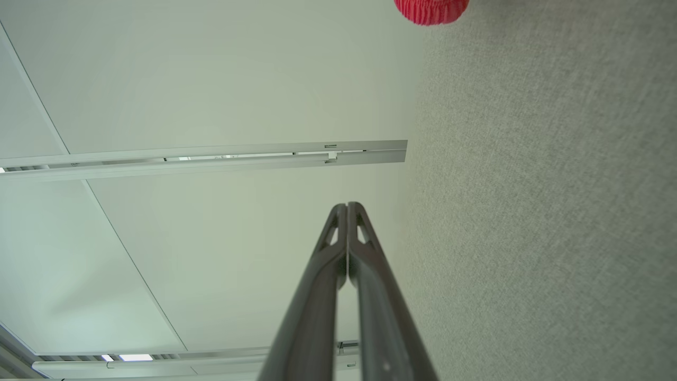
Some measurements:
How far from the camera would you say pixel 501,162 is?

It's roughly 7.3 inches from the lens.

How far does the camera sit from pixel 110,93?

The camera is 26.4 inches from pixel 110,93.

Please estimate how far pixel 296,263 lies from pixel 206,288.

They're about 16.5 inches apart.

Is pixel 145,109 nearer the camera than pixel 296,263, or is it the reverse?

That would be pixel 145,109.

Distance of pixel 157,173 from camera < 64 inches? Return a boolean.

true

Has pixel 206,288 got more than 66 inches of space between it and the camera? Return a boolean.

false

